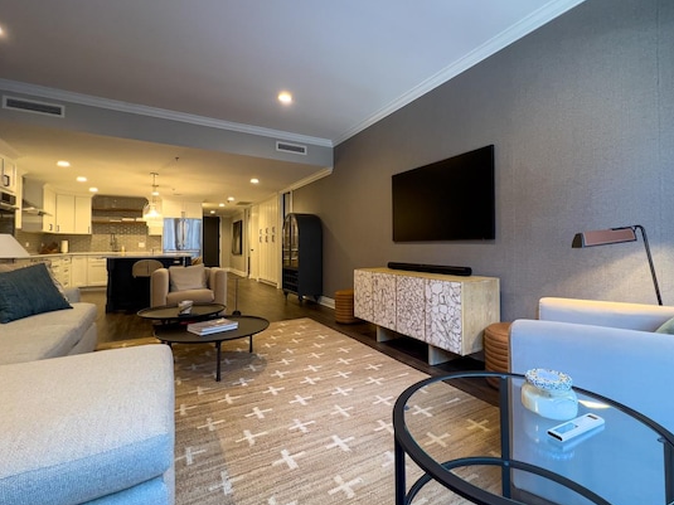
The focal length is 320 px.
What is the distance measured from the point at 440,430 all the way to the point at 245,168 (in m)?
5.06

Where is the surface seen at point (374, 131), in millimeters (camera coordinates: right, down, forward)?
(566, -1754, 4522)

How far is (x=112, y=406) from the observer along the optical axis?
1.16m

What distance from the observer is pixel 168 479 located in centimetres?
114

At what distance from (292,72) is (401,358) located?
314 centimetres

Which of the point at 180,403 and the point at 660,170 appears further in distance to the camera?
the point at 180,403

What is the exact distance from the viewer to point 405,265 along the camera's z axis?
145 inches

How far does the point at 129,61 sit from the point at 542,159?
392 cm

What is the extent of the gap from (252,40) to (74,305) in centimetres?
294

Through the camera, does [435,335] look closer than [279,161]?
Yes

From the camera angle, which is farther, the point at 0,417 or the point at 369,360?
the point at 369,360

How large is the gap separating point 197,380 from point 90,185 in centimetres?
672

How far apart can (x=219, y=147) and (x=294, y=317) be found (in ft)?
8.96

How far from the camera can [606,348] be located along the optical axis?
3.67 feet

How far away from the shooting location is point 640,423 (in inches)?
38.6

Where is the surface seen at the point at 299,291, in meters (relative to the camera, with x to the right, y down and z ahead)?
(-0.66, 0.70, 6.02)

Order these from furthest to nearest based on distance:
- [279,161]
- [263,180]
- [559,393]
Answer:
[263,180]
[279,161]
[559,393]

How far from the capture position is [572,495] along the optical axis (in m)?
0.97

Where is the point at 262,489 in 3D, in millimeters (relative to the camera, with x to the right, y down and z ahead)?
(-325, 1065, 1532)

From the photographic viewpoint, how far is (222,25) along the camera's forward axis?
2.66 meters

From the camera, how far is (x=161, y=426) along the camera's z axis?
1065 millimetres

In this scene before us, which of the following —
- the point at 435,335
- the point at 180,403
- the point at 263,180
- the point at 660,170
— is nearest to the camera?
the point at 660,170

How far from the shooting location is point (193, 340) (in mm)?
2729
